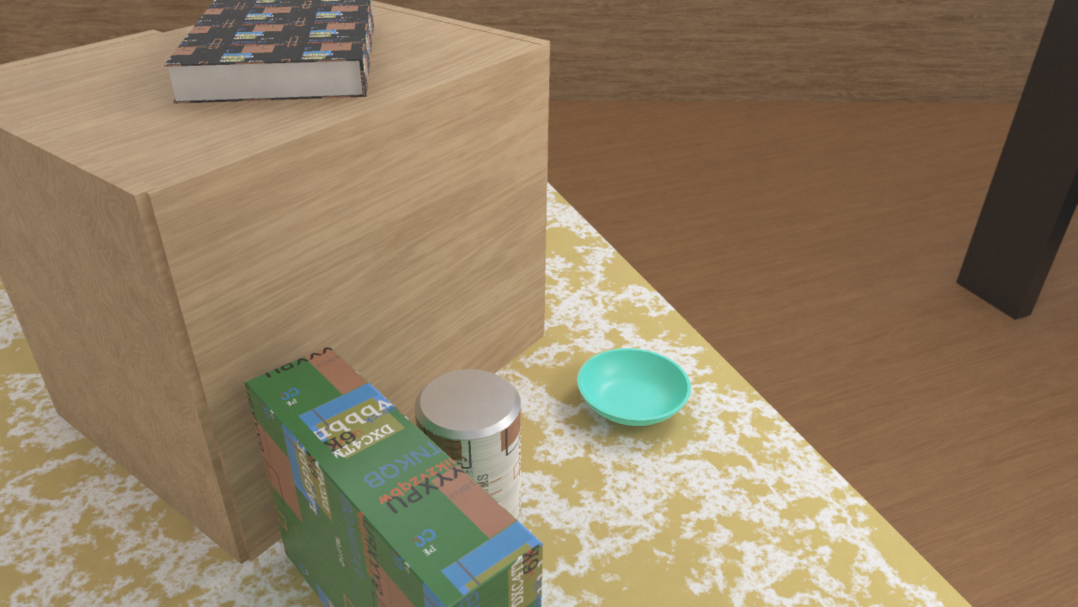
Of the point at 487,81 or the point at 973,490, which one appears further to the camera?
the point at 973,490

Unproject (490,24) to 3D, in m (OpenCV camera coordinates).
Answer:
(-0.206, -1.188, 3.461)

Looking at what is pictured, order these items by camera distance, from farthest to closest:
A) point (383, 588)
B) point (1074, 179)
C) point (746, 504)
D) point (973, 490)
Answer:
point (1074, 179)
point (973, 490)
point (746, 504)
point (383, 588)

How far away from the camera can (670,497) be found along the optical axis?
63.9 cm

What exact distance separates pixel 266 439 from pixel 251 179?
0.161 meters

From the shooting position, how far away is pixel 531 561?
0.400 meters

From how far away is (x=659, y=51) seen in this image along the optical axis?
11.606 ft

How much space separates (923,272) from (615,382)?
79.60 inches

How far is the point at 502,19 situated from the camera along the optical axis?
345.2 centimetres

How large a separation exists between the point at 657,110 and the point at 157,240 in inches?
130.34

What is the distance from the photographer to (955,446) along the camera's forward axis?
1823 millimetres

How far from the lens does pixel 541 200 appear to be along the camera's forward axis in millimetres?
727

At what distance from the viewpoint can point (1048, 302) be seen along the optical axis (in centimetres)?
232.0

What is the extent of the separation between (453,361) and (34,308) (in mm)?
324

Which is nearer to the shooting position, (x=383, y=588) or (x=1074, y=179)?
(x=383, y=588)

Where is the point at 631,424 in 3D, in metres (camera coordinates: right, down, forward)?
(0.078, 0.102, 0.686)

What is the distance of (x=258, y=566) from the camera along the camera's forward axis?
580 mm
